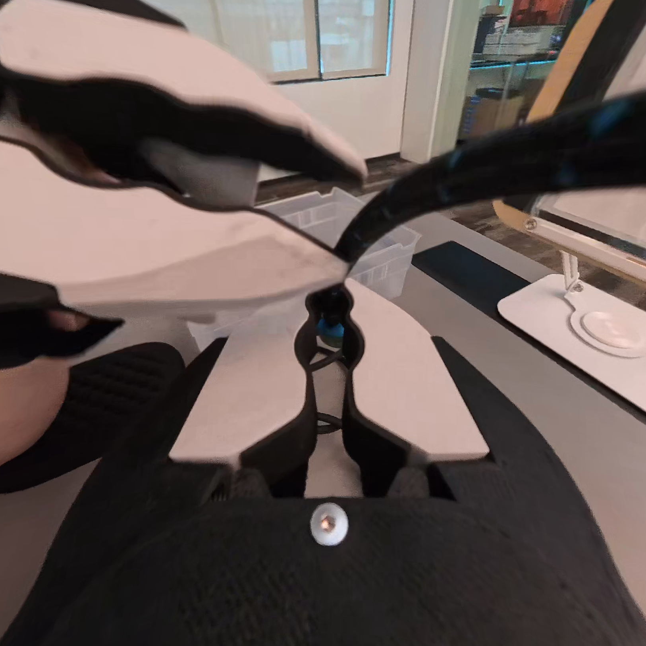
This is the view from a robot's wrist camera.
(1) How far does the point at (121, 459) lie from the point of view of this shot in cm? Reply in plain English.
Solution: Depth: 6.7 centimetres.
(2) How far does the point at (173, 419) lie from the point of view of this shot in cm? Reply in plain English.
Solution: Depth: 7.4 centimetres.
(3) How far does the point at (219, 430) lie from the point of view of this shot in cm? Reply in plain English.
Solution: Depth: 7.2 centimetres.
(4) How far does the point at (608, 537) lie from the point of view of this shot in cm? Reply in plain English.
Solution: Depth: 25.2 centimetres.
(5) How far does the point at (326, 438) lie from the point of view of this shot in cm? Reply in plain English.
Solution: Depth: 32.3 centimetres.
(6) How far does the point at (40, 556) lie from the point of view of this shot in cm? Reply in plain English.
Solution: Depth: 26.9 centimetres.
(7) the depth at the point at (250, 328) in cm? Reply in plain English.
Solution: 10.1 centimetres from the camera.
